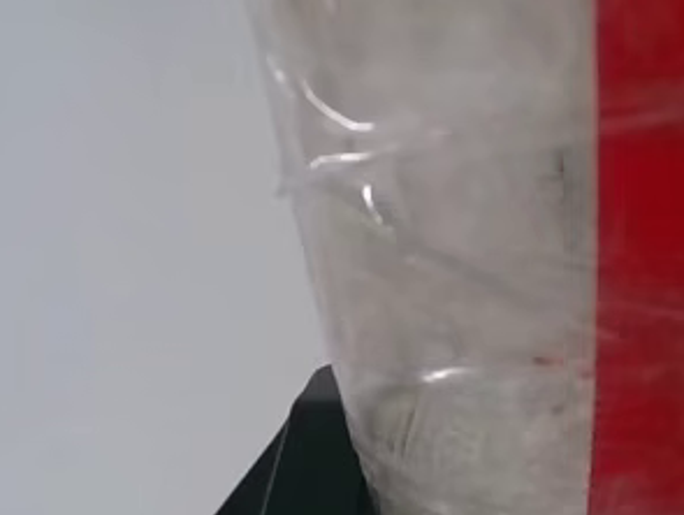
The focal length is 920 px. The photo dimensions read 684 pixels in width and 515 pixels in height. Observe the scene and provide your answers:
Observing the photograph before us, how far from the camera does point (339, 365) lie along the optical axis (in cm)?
7.2

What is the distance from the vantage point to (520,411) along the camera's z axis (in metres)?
0.063

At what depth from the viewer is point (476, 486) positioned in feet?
0.219

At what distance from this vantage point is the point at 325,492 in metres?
0.069

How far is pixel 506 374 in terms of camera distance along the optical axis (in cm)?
6.3

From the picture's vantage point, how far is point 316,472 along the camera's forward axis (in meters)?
0.070

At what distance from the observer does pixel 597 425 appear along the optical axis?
0.201ft

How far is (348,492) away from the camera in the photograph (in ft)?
0.225

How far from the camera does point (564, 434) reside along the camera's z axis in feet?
0.205
